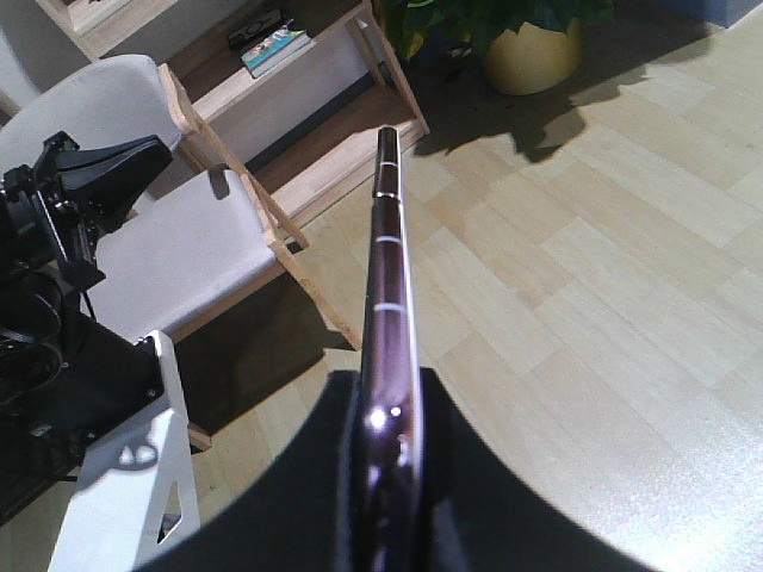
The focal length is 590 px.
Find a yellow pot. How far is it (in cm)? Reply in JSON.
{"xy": [532, 53], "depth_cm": 163.7}
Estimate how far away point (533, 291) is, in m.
1.384
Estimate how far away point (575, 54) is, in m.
1.695
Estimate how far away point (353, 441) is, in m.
0.087
